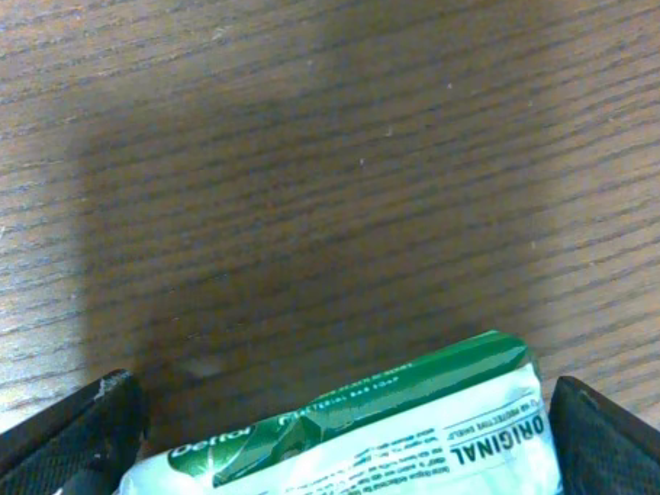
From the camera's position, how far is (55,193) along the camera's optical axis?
9.3 centimetres

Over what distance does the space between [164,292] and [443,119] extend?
68 millimetres

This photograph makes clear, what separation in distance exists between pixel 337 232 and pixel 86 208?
51mm

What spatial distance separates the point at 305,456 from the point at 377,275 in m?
0.04

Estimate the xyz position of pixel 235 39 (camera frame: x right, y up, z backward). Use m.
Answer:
(-0.018, 0.041, -0.092)

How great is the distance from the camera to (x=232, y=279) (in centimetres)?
9.8

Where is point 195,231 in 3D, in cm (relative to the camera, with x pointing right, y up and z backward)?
(-2.7, 0.3, -9.7)

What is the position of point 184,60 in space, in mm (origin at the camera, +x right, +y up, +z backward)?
(-28, 37, -92)

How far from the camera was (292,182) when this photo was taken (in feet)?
0.32

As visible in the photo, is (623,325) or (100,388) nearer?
(100,388)

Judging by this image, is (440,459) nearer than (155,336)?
Yes

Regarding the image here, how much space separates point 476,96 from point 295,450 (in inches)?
3.04

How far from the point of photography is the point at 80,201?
0.09 m

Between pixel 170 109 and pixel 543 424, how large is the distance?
91mm

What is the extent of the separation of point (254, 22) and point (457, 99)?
44mm

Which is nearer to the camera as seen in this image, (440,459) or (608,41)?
(440,459)

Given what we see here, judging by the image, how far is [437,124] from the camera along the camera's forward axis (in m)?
0.10

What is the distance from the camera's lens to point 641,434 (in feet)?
0.22

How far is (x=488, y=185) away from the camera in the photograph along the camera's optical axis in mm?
100

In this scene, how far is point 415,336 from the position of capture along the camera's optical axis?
10.4 cm

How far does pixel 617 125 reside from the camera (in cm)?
10.1
